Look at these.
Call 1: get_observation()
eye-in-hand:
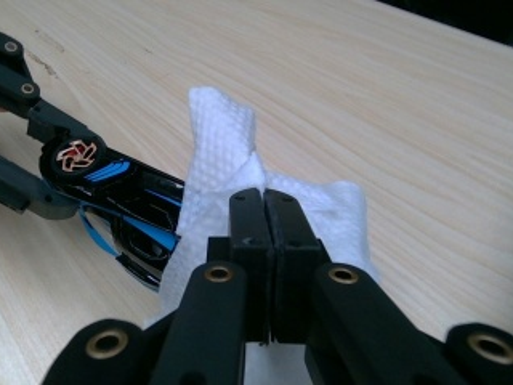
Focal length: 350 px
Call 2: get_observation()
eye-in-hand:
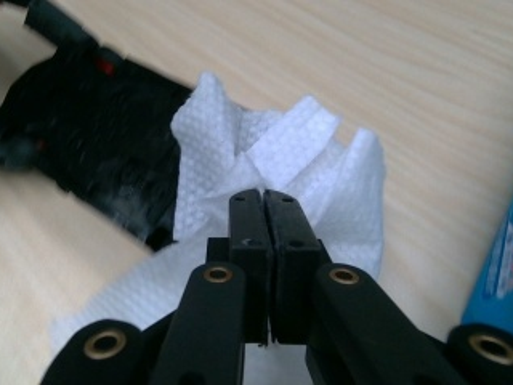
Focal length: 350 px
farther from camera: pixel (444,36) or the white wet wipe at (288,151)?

pixel (444,36)

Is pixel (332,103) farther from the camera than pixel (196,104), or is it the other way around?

pixel (332,103)

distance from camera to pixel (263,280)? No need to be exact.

73 mm

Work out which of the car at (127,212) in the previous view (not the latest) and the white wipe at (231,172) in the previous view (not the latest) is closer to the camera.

the white wipe

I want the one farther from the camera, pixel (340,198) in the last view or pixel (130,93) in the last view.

pixel (130,93) in the last view

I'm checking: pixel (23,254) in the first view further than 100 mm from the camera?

yes

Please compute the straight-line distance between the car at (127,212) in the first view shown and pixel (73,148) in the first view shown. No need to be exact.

38 mm

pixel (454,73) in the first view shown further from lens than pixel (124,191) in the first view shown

yes

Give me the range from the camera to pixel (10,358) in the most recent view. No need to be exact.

123 mm

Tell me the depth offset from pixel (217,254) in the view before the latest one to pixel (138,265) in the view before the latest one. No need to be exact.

67 mm

